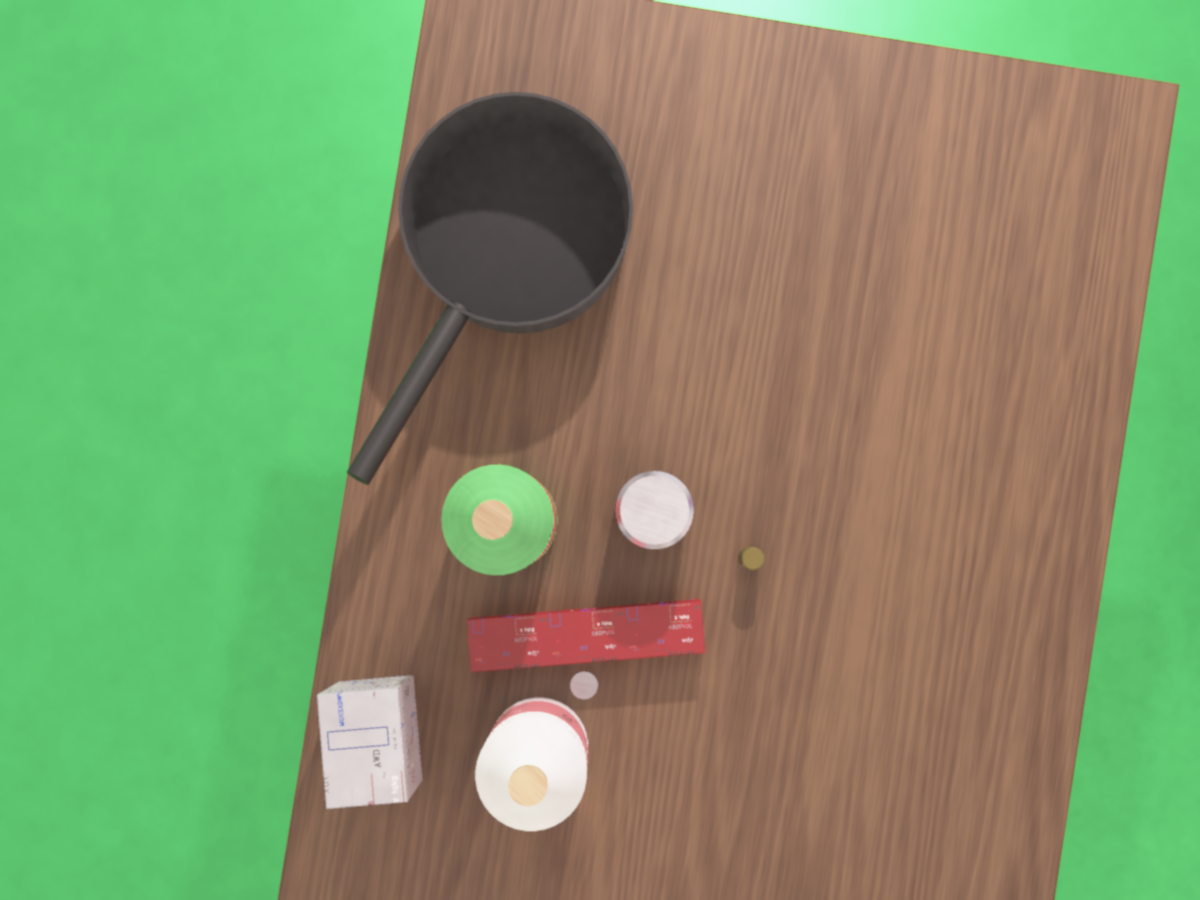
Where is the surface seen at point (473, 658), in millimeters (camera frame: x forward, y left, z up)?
(2015, 111, -183)

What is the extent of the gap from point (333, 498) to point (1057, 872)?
114.8 cm

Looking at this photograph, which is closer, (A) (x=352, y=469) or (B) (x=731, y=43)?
(A) (x=352, y=469)

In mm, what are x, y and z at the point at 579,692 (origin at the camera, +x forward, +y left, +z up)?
(2053, 18, -217)

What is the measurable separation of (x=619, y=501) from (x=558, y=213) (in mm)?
290

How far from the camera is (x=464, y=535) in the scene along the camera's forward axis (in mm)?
1794

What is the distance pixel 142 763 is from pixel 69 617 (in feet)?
0.667

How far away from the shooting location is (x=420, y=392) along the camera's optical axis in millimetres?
1939

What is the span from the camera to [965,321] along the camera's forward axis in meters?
2.065

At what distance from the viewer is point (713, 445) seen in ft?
6.764

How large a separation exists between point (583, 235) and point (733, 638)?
0.386 metres

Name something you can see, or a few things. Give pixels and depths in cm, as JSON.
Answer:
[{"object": "coin", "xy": [584, 685], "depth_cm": 205.3}, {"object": "pot", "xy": [505, 230], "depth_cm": 206.4}]

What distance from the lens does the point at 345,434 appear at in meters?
2.870

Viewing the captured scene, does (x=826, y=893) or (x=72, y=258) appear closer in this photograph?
(x=826, y=893)

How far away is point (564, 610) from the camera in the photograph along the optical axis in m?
2.043

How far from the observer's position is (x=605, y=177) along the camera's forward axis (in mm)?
2065

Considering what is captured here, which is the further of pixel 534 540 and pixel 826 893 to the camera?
pixel 826 893

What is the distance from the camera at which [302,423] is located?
2870 mm
